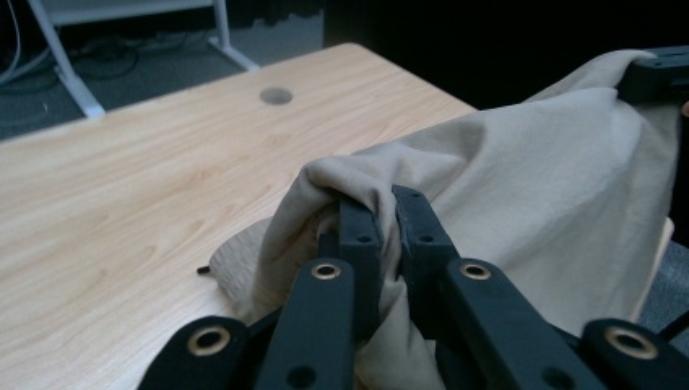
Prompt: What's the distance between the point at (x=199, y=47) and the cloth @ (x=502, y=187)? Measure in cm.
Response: 217.8 centimeters

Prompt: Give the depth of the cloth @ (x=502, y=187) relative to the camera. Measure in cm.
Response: 13.5 centimeters

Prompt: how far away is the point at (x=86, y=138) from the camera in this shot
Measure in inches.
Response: 16.7 inches

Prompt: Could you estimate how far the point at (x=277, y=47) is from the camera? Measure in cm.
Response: 206.7 centimeters

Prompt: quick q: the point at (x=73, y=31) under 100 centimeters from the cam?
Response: Nope

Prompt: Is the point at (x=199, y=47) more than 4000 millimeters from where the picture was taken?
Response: Nope

